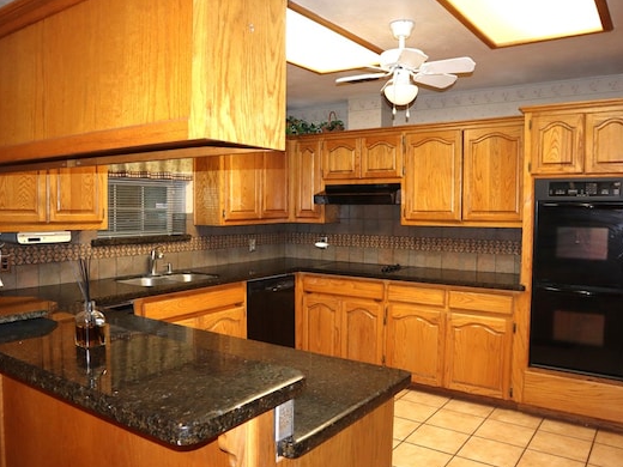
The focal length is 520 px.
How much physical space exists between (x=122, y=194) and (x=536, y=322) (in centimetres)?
316

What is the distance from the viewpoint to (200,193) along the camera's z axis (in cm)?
446

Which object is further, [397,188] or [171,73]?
[397,188]

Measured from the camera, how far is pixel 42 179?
288 cm

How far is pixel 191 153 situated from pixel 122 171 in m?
2.59

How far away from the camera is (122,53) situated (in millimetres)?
1306

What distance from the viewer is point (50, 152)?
152cm

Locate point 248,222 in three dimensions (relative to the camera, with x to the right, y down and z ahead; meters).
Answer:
(-0.56, -0.10, 4.60)

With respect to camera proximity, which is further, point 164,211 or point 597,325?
point 164,211

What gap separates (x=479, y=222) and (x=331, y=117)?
73.8 inches

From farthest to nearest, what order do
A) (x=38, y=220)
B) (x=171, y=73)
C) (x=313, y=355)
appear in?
(x=38, y=220) → (x=313, y=355) → (x=171, y=73)

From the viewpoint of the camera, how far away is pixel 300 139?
16.2 feet

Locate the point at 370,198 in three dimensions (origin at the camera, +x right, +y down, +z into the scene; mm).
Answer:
(497, -299, 4463)

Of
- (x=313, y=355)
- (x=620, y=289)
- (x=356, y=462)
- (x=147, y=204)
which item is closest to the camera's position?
(x=356, y=462)

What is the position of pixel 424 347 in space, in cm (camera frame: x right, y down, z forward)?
(88, 89, 416)

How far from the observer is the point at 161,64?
122 cm

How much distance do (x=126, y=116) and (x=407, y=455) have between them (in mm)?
2675

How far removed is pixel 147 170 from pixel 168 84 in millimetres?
2979

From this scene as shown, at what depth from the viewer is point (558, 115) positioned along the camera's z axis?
3.63 meters

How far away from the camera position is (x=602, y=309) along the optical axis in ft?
11.6

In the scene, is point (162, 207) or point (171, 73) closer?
point (171, 73)

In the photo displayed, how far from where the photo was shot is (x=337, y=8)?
2736 mm

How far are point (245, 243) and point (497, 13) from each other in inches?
117
